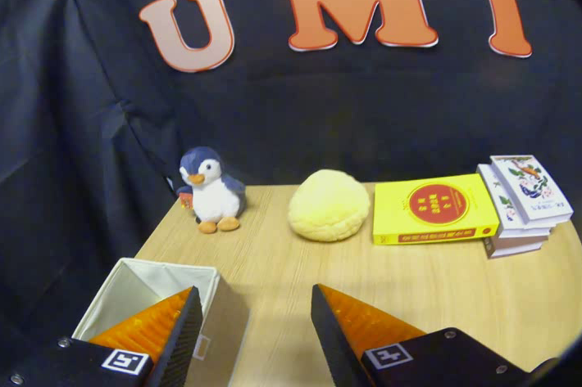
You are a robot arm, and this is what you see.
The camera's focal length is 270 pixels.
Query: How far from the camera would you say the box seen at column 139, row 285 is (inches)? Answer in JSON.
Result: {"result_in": 16.9}
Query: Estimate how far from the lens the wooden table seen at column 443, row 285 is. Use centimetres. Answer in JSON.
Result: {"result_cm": 35.7}
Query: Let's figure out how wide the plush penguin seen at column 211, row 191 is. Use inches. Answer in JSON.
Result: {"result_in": 4.9}
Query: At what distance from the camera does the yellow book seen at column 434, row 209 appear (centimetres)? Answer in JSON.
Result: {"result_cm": 45.7}
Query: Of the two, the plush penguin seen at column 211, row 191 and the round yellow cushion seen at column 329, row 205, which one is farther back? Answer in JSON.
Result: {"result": "plush penguin"}
